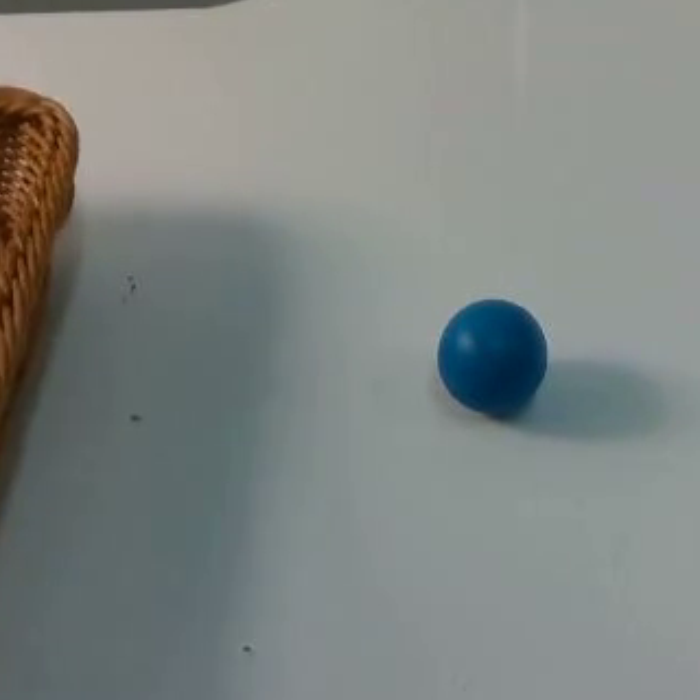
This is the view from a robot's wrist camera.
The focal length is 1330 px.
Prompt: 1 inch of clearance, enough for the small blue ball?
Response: Nope

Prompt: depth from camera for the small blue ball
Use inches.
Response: 19.6 inches

